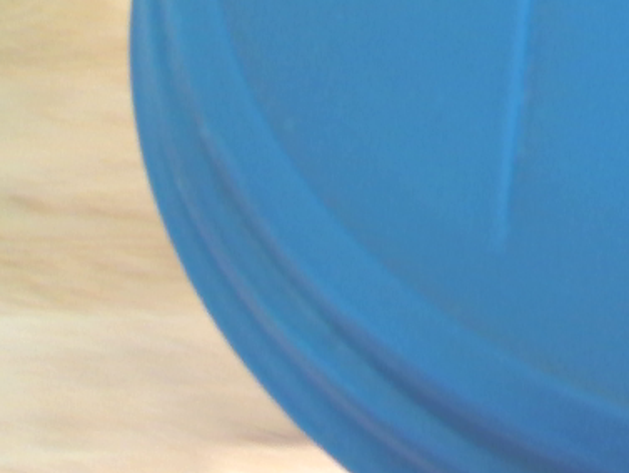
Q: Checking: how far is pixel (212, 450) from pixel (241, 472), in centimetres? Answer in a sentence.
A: Measured in 3D, the distance from pixel (212, 450) to pixel (241, 472) is 1.3 cm.
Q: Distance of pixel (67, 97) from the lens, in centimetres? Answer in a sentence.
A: Measured from the camera, pixel (67, 97) is 44.1 cm away.
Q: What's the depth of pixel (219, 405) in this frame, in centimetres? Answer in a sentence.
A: Pixel (219, 405) has a depth from the camera of 38.4 cm.
